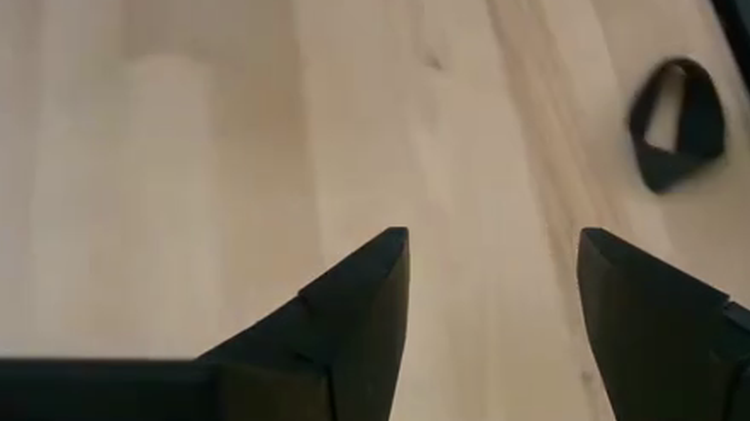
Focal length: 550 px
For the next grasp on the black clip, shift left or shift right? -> right
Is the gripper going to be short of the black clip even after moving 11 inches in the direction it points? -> No.
